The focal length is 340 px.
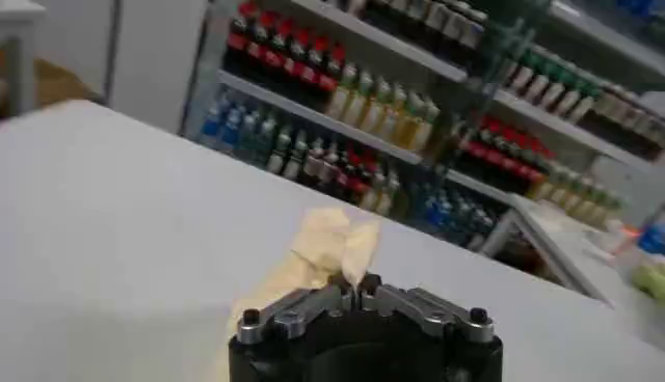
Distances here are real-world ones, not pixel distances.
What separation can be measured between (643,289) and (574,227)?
30.6 cm

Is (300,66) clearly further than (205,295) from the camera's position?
Yes

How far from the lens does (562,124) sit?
1367 mm

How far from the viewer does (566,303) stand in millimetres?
701

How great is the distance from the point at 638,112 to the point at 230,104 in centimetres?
165.6

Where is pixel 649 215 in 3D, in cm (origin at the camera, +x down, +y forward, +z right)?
(8.9, 151.7, 140.9)

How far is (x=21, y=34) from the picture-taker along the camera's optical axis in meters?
0.831

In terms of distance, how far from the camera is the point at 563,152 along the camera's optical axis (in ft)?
5.703

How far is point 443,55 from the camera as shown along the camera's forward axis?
4.239ft

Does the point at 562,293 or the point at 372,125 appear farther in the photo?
the point at 372,125

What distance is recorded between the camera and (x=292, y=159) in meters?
1.416

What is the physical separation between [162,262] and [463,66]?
128.6 centimetres

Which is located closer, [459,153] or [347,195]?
[459,153]

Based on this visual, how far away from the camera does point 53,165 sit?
0.424 metres

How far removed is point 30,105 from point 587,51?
2.066 metres

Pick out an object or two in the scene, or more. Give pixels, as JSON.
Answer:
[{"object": "pinched cloth", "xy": [330, 242]}]

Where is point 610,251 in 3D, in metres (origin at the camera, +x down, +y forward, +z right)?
(0.195, 1.176, 0.958)

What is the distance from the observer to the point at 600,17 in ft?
4.180
